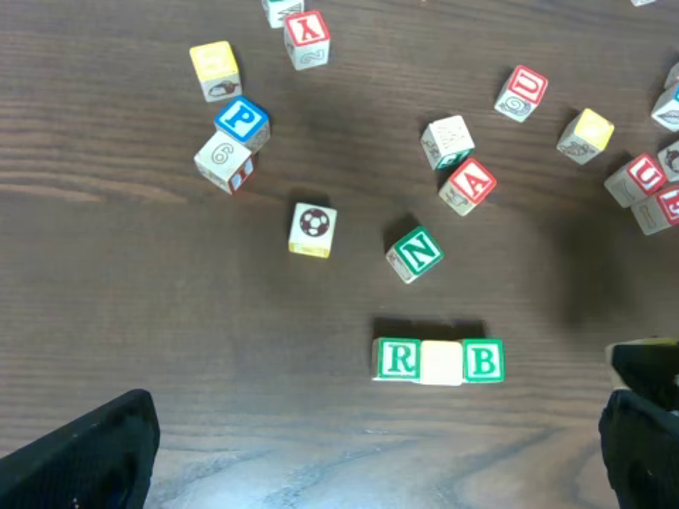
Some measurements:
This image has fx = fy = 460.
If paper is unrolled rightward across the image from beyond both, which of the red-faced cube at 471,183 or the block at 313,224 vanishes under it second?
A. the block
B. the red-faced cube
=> B
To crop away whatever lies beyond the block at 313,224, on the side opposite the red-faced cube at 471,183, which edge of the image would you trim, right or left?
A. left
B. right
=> A
